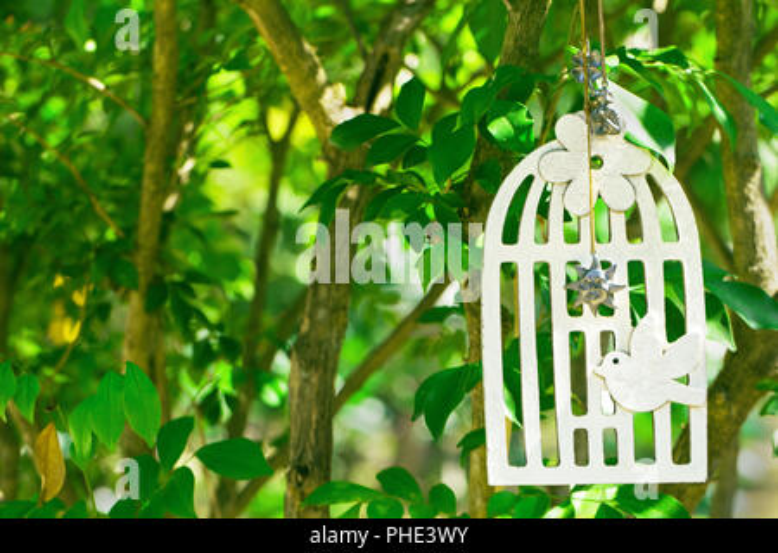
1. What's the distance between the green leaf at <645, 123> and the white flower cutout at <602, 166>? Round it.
Close to 1 inch.
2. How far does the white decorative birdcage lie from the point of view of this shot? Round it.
Its depth is about 27 inches.
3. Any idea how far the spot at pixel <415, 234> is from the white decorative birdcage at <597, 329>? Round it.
It's about 4 inches.
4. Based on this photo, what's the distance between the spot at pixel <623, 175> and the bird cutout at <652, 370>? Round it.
Roughly 4 inches.
